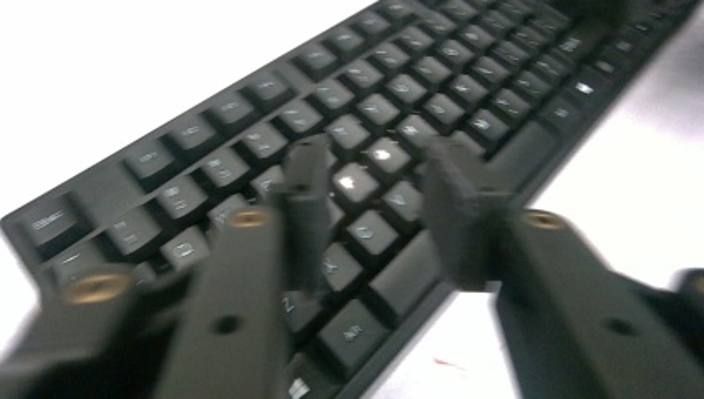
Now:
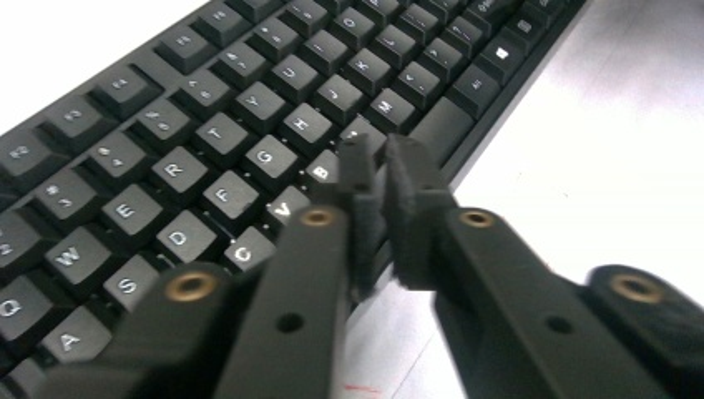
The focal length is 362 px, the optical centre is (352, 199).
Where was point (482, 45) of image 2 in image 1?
[567, 80]
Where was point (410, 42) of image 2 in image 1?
[503, 72]
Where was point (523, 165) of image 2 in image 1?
[599, 189]
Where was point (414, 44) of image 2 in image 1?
[507, 74]
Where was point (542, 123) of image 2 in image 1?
[617, 155]
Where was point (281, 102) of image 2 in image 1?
[392, 112]
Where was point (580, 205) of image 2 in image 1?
[653, 231]
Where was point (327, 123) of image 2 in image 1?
[432, 132]
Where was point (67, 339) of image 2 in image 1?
hidden
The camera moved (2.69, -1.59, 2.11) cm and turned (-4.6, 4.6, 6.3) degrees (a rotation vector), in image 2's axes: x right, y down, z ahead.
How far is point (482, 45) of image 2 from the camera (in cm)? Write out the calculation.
Same point in image 1: (567, 80)
Lens distortion: small
Without the rotation = (567, 80) rotated by (4.6, -4.6, -6.3) degrees = (520, 31)
Disparity in x = 520 − 482 = 38 px
Pixels from centre = 520 − 352 = 168 px
Depth = (focal length × move right − pixels from centre × move ahead) ÷ disparity = (362 × 2.69 − 168 × 2.11) ÷ 38 = (973.78 − 354.48) ÷ 38 = 619.3 ÷ 38 = 16.3 cm
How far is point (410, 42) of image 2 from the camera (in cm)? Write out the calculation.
Same point in image 1: (503, 72)
Lens distortion: small
Without the rotation = (503, 72) rotated by (4.6, -4.6, -6.3) degrees = (458, 28)
Disparity in x = 458 − 410 = 48 px
Pixels from centre = 458 − 352 = 106 px
Depth = (focal length × move right − pixels from centre × move ahead) ÷ disparity = (362 × 2.69 − 106 × 2.11) ÷ 48 = (973.78 − 223.66) ÷ 48 = 750.12 ÷ 48 = 15.6 cm
